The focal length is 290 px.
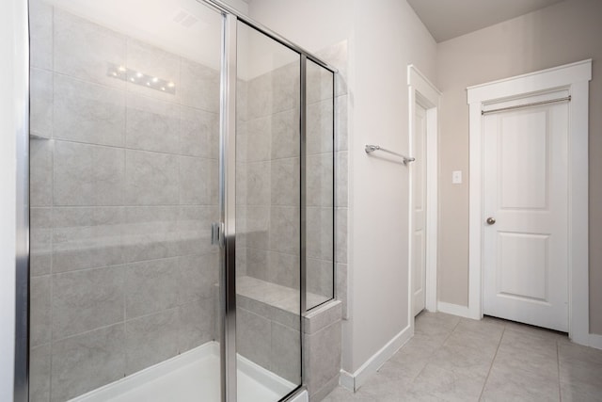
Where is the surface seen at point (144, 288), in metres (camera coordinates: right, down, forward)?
(-0.85, 0.48, 1.58)

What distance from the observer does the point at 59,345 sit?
52.1 inches

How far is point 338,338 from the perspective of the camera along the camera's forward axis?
5.43 feet

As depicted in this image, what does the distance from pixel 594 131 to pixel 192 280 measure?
2.94 m

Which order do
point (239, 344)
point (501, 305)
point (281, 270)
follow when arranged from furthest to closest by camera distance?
1. point (501, 305)
2. point (281, 270)
3. point (239, 344)

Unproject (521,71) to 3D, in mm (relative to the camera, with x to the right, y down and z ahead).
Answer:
(1822, -1072, 2404)

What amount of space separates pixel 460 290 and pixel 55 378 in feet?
9.56

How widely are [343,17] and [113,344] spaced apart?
7.07 ft

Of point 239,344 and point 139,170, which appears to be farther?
point 139,170

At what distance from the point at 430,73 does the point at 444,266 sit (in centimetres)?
180

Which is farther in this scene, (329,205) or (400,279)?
(400,279)

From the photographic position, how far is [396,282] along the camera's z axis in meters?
2.08

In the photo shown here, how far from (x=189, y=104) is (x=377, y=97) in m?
1.15

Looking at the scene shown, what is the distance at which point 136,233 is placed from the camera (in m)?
1.54

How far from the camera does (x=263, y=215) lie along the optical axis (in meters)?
1.43

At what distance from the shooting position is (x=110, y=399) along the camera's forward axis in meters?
1.46

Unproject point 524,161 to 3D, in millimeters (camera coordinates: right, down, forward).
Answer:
(1878, -332, 2447)

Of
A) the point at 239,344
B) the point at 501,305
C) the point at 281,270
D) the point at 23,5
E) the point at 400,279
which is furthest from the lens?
the point at 501,305

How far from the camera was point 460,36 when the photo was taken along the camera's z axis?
268 cm

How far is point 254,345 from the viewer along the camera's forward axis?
53.0 inches

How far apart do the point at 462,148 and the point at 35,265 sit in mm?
3092

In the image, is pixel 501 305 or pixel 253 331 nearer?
pixel 253 331

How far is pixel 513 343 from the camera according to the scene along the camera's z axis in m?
2.15
